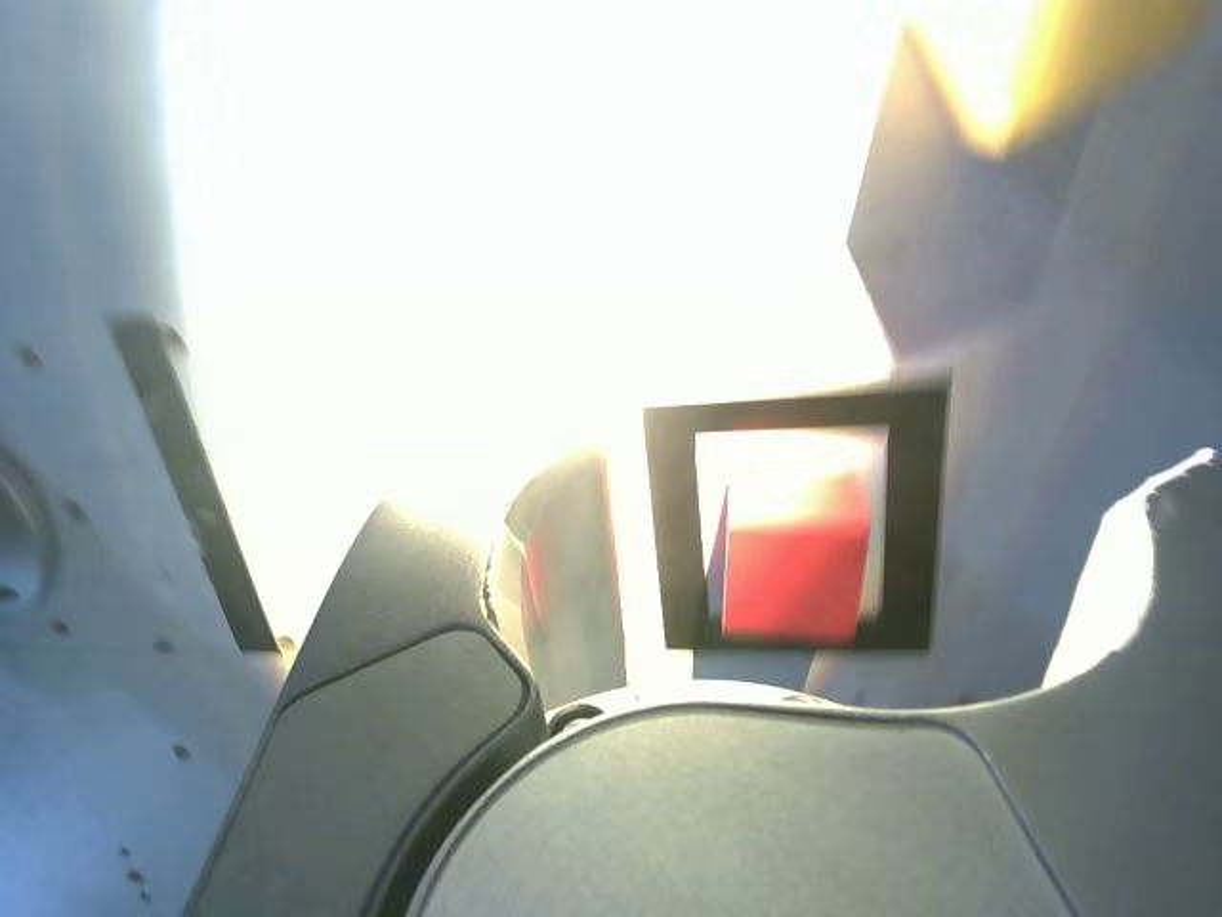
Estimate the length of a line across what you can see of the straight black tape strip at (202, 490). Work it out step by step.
True span ~ 14.7 cm
Opposite edges: (135, 320), (265, 650)
Span in pixels = sqrt((265 - 135)**2 + (650 - 320)**2) = 355 px
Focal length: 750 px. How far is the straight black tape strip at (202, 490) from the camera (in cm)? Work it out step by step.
Depth = focal length * true span / span in pixels = 750 * 14.7 / 355 = 31.1 cm
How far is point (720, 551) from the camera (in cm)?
26.3
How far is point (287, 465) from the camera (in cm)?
28.3
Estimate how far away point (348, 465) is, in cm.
27.8
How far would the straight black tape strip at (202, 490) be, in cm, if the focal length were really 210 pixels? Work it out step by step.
Depth = focal length * true span / span in pixels = 210 * 14.7 / 355 = 8.7 cm
